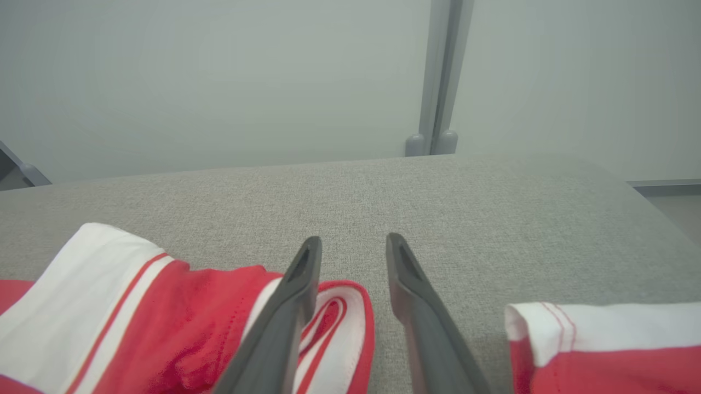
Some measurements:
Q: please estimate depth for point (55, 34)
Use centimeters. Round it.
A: 46 cm.
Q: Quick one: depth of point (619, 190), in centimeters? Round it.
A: 23 cm.
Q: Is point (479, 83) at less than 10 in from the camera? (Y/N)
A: N.
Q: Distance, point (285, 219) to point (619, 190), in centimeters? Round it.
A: 29 cm.
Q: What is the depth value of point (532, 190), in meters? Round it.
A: 0.23 m.
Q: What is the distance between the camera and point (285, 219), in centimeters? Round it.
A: 23 cm.
